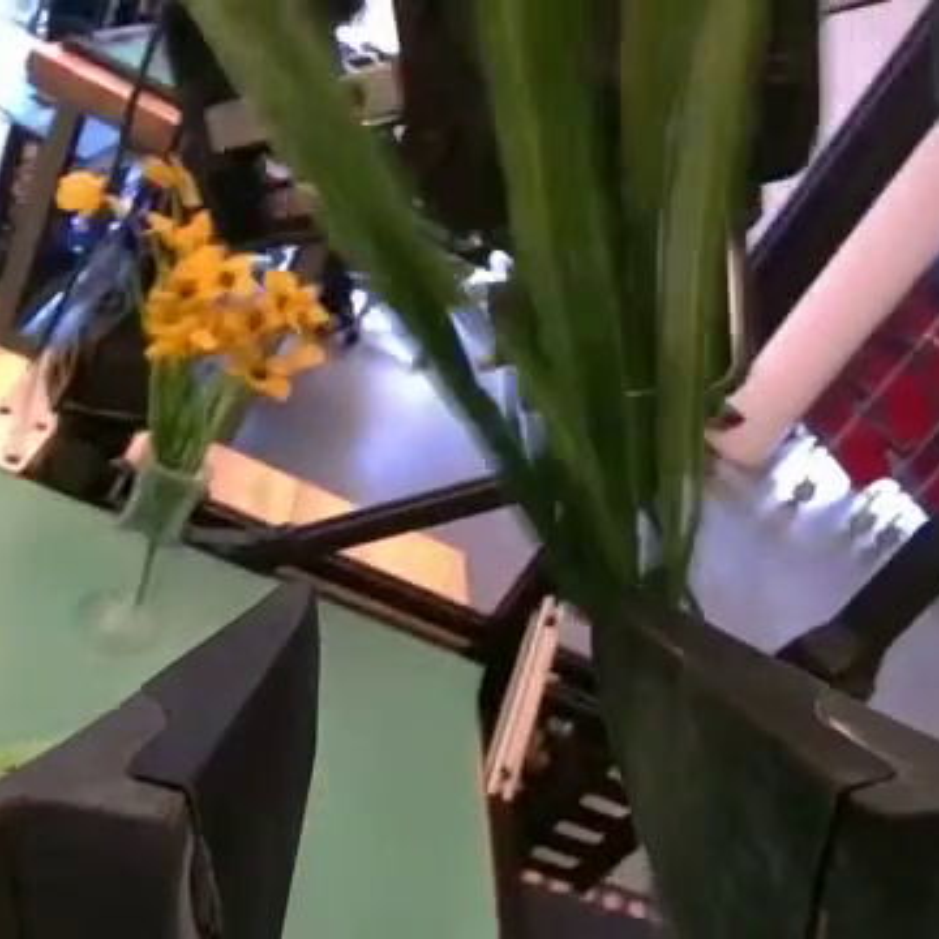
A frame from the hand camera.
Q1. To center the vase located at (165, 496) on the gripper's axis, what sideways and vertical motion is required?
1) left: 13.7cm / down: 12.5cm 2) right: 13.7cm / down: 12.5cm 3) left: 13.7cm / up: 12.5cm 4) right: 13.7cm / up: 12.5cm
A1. 1)

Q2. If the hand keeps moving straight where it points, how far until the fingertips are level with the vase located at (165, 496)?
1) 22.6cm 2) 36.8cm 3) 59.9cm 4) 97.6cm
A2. 2)

